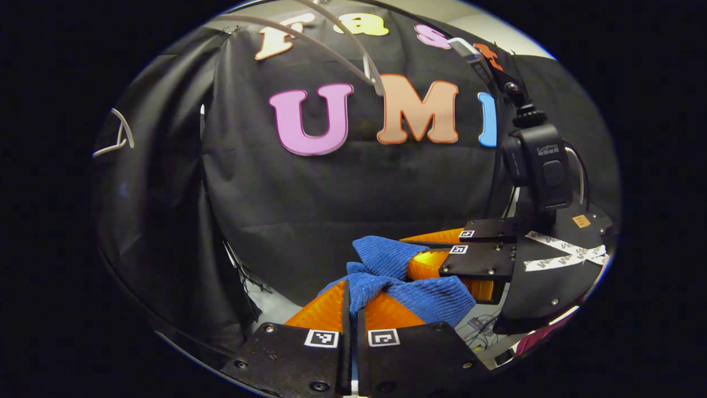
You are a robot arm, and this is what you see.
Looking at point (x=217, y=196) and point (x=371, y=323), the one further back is point (x=217, y=196).
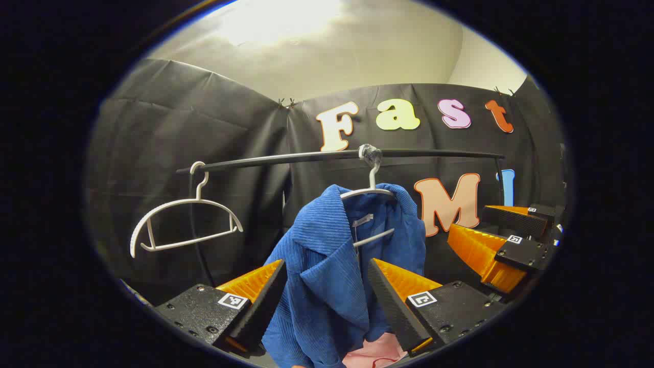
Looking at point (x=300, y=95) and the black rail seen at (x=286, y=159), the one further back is point (x=300, y=95).
